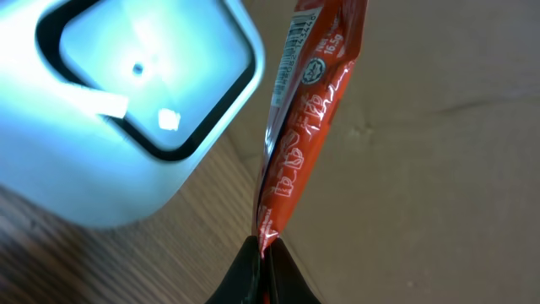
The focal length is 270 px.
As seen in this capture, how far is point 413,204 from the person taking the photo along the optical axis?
0.24 metres

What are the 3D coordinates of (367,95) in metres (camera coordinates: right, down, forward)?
(0.073, -0.041, 0.200)

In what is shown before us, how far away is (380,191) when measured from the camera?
0.24 metres

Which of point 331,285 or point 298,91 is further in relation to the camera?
point 331,285

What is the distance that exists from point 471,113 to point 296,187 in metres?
0.17

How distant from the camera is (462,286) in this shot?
10.47 inches

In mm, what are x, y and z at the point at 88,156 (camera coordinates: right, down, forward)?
(-71, 2, 108)

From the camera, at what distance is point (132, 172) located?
0.372ft

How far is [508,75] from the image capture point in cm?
16.2

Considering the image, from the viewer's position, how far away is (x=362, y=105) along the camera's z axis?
20.6 centimetres

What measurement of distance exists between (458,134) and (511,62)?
52mm

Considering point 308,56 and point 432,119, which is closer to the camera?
point 308,56

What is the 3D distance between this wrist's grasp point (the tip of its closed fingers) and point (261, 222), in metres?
0.02

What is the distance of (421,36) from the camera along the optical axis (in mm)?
168

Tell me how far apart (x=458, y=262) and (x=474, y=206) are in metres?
0.07

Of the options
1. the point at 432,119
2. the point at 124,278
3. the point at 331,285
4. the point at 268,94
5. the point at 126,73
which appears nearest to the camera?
the point at 126,73

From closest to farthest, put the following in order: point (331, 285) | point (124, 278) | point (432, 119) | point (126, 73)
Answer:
point (126, 73) < point (124, 278) < point (432, 119) < point (331, 285)

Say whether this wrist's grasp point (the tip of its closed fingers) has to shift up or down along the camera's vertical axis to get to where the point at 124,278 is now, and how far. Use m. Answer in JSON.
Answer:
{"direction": "down", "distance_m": 0.038}

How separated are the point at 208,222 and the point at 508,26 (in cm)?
22.6

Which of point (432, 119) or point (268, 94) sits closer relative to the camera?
point (432, 119)

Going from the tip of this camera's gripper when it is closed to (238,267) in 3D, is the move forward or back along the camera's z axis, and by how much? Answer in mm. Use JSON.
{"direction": "back", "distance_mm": 26}

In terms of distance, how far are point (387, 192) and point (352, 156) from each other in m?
0.05

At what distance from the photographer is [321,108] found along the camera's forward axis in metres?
0.08

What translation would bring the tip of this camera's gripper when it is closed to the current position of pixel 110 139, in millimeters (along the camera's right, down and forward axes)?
(-60, -39, 9)

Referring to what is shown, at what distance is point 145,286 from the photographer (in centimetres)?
16.3

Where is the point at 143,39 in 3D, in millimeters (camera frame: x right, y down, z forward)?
(-50, -45, 109)

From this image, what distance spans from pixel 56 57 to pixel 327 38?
0.09 meters
